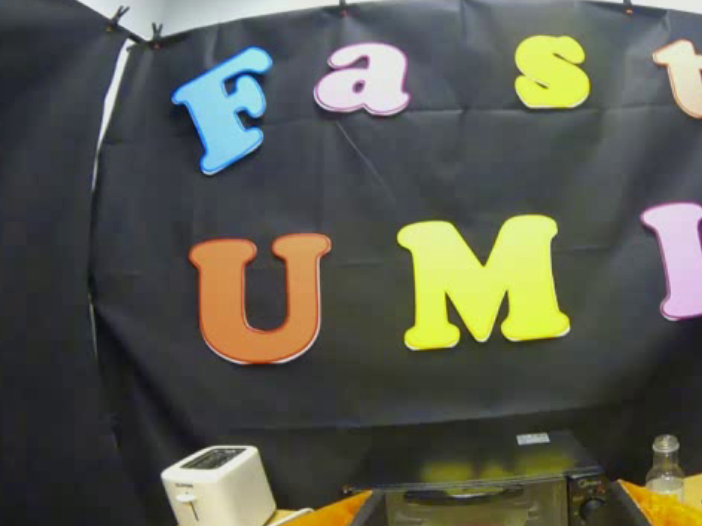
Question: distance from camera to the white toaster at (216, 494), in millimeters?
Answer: About 633 mm from the camera.

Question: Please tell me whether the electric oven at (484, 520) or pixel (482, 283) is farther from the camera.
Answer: Pixel (482, 283) lies farther out.

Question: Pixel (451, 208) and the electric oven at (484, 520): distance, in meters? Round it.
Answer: About 0.69 m.

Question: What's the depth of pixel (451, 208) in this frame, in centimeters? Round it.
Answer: Around 97 cm.

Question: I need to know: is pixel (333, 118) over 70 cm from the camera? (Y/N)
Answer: Y.

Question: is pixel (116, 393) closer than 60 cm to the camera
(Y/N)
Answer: N.

